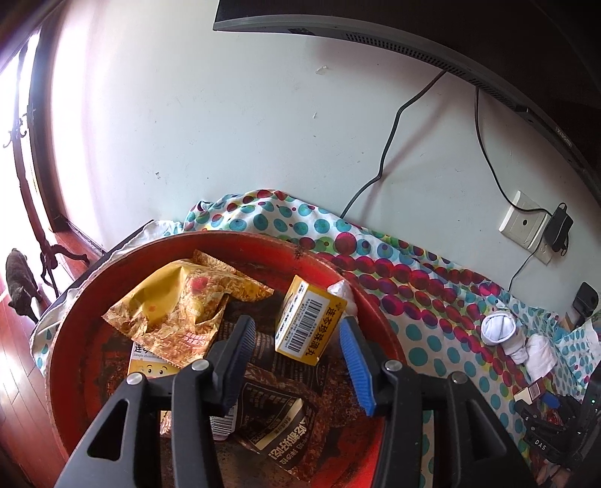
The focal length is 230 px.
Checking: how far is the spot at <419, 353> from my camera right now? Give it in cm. About 22.6 centimeters
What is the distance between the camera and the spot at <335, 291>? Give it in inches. About 9.0 inches
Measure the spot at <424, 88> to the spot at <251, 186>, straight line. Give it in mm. About 344 millimeters
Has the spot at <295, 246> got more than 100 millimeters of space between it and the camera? Yes
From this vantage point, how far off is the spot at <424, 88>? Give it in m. About 0.209 meters
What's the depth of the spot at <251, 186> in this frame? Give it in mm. About 418 millimeters
